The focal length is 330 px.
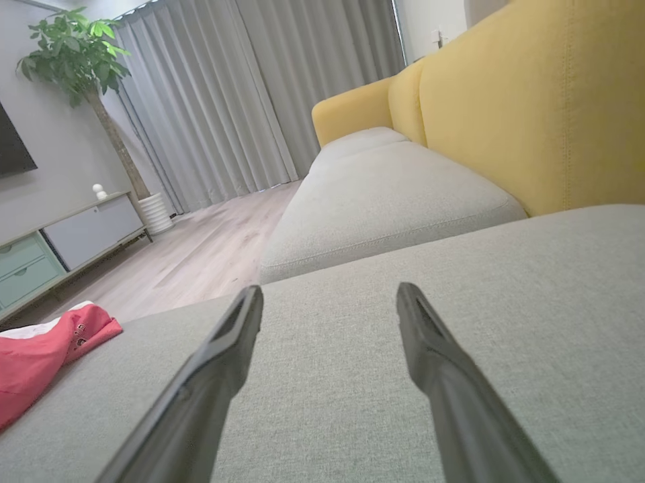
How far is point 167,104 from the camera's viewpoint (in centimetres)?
367.2

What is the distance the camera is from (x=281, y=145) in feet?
12.011

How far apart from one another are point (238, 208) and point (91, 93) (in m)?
1.606

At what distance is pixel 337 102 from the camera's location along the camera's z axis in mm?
2764

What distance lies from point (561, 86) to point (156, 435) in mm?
656

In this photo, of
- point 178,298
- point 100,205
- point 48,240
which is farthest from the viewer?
point 100,205

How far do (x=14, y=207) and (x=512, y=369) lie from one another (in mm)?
3099

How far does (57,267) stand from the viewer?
2106mm

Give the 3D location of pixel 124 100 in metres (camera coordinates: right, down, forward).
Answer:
(-2.146, -1.533, 3.685)

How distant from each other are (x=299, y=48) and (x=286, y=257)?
334.0 centimetres

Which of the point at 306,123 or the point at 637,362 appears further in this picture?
the point at 306,123

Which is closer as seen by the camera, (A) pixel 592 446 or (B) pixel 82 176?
(A) pixel 592 446

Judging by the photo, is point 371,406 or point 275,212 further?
point 275,212

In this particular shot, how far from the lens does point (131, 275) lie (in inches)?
88.27

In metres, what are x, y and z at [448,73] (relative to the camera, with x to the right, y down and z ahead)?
(0.379, -0.505, 1.026)

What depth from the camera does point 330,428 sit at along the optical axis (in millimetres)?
220

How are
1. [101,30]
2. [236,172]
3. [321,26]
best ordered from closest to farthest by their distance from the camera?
1. [101,30]
2. [321,26]
3. [236,172]

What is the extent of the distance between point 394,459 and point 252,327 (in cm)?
15.8

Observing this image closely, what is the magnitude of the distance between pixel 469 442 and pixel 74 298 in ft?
8.906

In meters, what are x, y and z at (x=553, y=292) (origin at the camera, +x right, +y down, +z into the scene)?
(0.202, 0.045, 0.282)

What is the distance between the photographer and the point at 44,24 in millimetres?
2677

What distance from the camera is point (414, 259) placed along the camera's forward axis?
1.374 feet

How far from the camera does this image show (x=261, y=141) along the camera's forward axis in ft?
12.194
